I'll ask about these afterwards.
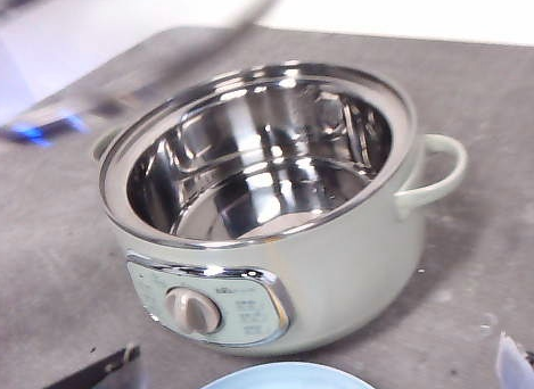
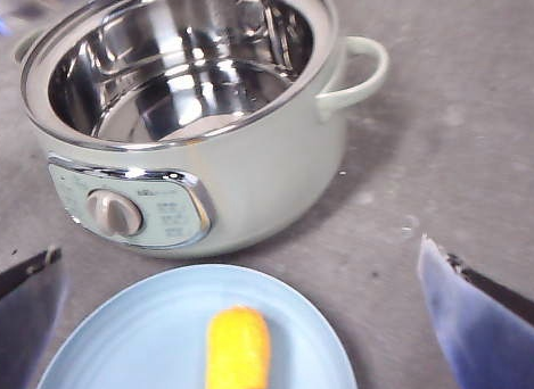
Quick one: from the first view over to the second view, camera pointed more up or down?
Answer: Down
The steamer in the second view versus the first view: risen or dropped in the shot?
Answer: Risen
